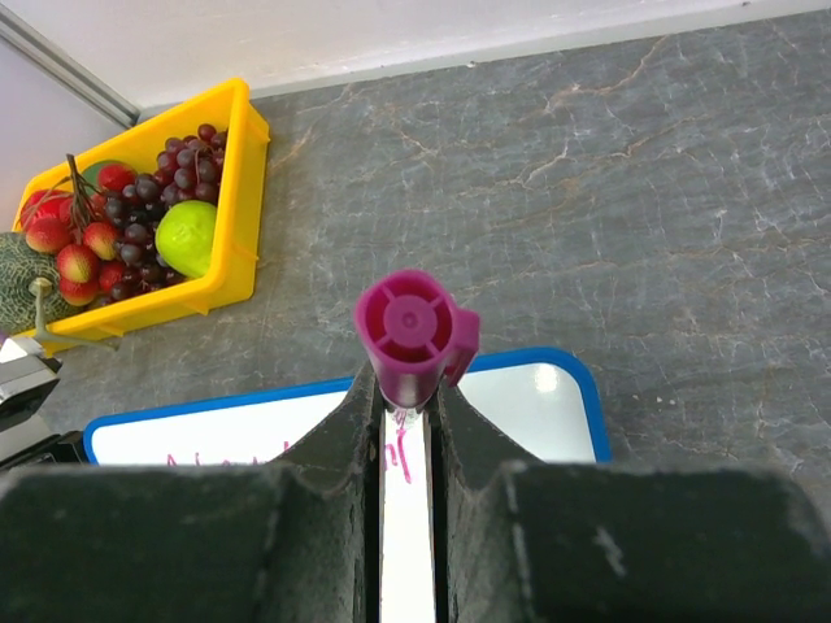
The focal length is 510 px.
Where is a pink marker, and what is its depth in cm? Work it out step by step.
Position in the image: (420, 338)
Opposite edges: (372, 361), (457, 307)
Size in pixels = √((457 − 372)² + (361 − 307)²) = 101 px
Physical size ≈ 1.7 cm
Depth = focal length × physical size ÷ size in pixels = 510 × 1.7 ÷ 101 = 8.6 cm
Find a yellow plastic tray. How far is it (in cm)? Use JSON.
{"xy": [223, 107], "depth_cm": 54.8}
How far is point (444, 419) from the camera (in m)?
0.101
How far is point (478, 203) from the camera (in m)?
0.418
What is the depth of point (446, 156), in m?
0.451
